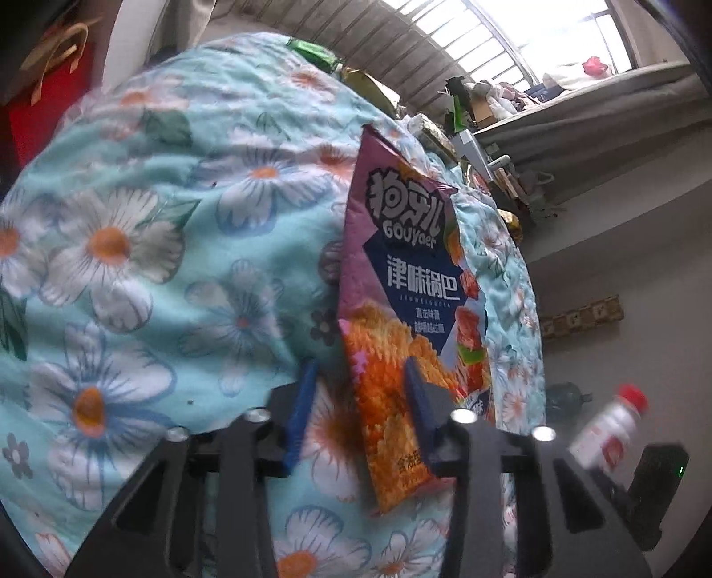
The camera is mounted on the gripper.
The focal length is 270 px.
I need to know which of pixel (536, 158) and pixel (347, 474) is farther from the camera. pixel (536, 158)
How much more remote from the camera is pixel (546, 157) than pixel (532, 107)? approximately 21.6 cm
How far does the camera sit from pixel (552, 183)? approximately 117.4 cm
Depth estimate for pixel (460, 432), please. approximately 7.2 cm
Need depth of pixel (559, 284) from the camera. approximately 150.8 cm
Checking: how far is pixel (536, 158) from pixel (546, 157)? approximately 6.3 cm
